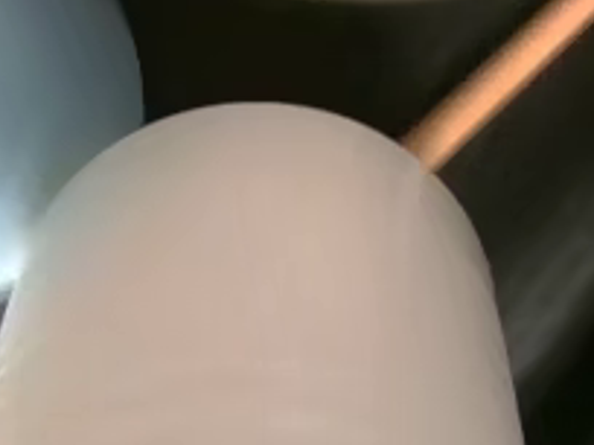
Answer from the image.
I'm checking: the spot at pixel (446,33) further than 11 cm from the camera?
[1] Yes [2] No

1

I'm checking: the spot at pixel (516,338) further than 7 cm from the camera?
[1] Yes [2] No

1

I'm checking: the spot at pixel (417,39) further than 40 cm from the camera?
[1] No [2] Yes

1

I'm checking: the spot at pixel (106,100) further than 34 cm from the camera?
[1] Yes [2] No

2

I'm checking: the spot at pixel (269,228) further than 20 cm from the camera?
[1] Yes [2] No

2

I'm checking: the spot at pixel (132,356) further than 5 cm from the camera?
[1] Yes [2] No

1

